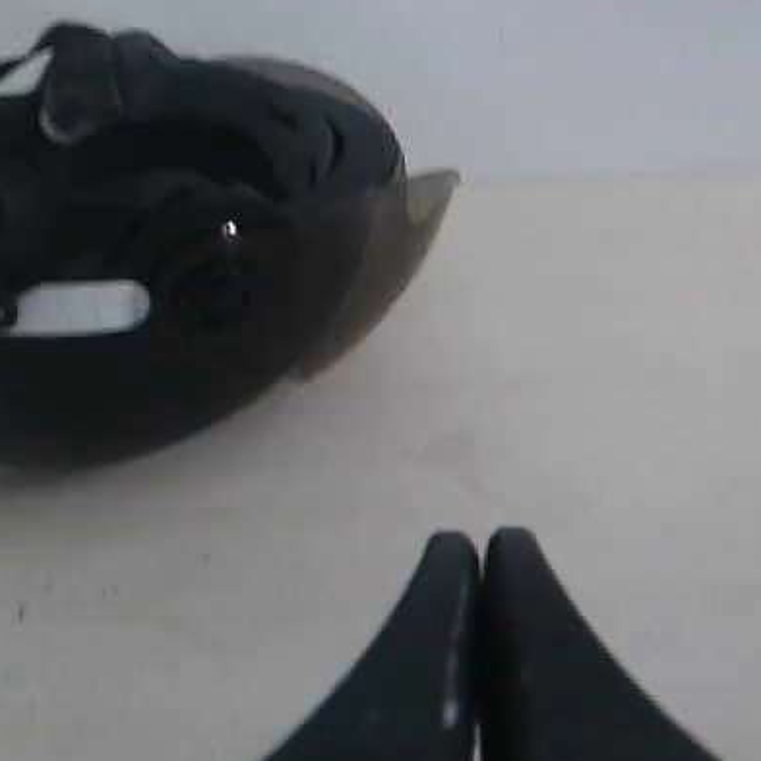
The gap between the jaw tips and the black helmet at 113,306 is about 27 centimetres.
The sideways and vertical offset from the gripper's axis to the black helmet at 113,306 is 13 centimetres left and 4 centimetres down.
